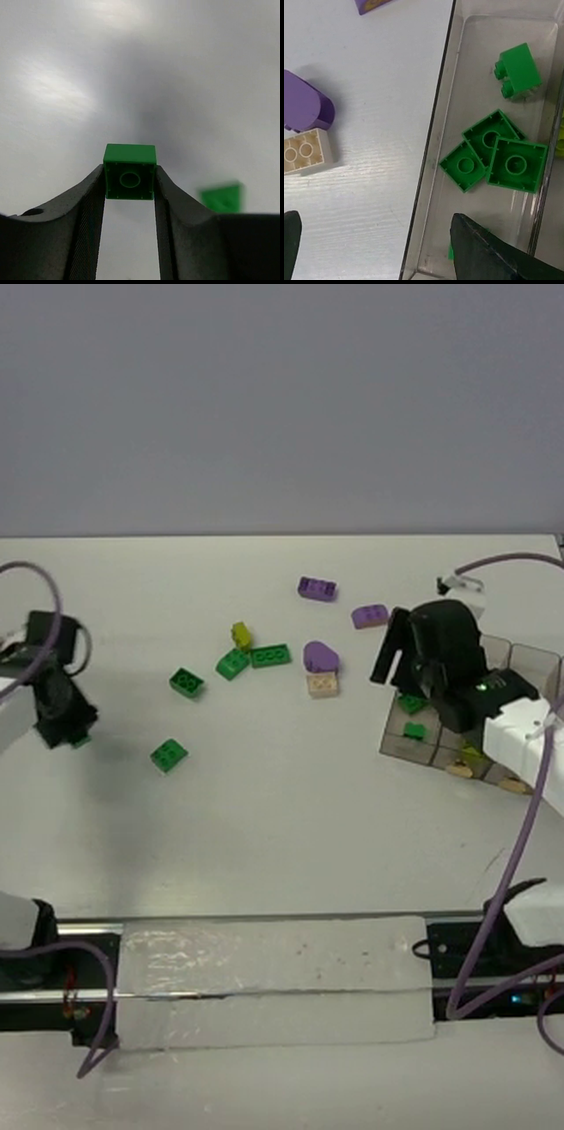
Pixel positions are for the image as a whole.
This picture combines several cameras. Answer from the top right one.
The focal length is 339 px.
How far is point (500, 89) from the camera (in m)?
0.274
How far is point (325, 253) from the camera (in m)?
0.311
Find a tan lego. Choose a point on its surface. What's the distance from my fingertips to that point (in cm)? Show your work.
Where the fingertips would meet: pixel (374, 220), depth ≈ 14.9 cm
Tan lego: pixel (303, 152), depth ≈ 29.6 cm
Forward = object depth − fingertip depth = 29.6 − 14.9 = 14.7 cm
Right of the fingertips ≈ -6.7 cm
Down from the fingertips ≈ -4.1 cm
Straight-line distance = √(forward² + right² + down²) = √(14.7² + (-6.7)² + (-4.1)²) = 16.7 cm
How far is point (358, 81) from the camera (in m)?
0.306
